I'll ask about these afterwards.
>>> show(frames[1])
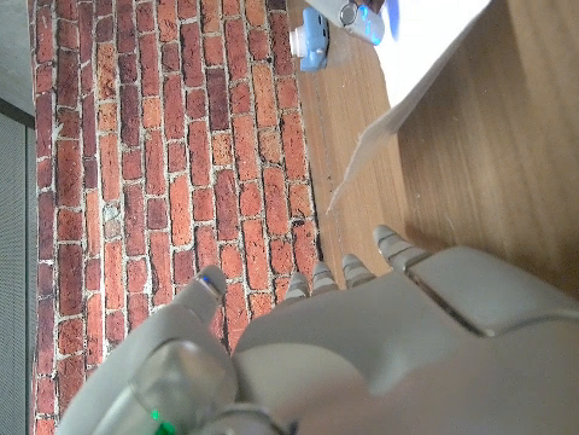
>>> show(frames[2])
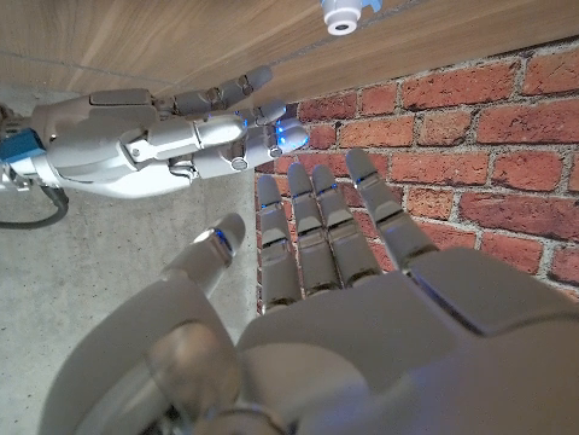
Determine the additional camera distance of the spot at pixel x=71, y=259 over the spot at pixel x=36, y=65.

roughly 23.2cm

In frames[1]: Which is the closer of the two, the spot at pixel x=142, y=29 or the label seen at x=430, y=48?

the label seen at x=430, y=48

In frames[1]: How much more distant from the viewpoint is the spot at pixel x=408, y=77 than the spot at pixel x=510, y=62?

roughly 7.3cm

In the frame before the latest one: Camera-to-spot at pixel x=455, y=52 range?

roughly 13.5cm

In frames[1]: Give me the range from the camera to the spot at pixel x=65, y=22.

roughly 85.9cm

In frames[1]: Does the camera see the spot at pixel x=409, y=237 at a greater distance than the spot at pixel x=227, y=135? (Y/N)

N

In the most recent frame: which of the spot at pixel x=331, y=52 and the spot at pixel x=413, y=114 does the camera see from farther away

the spot at pixel x=413, y=114

